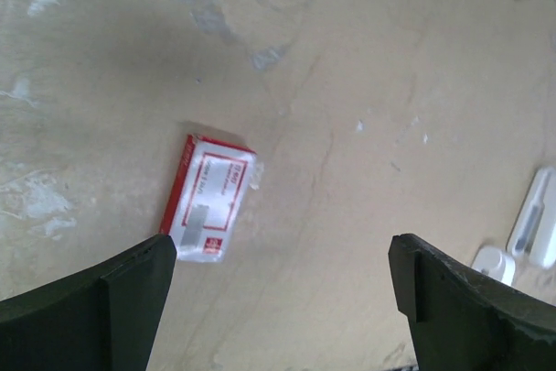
After going 20 centimetres forward, am I still short of the box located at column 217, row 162?
Options: No | Yes
Answer: No
Camera view: the box left or right of the gripper?
Options: right | left
Answer: left
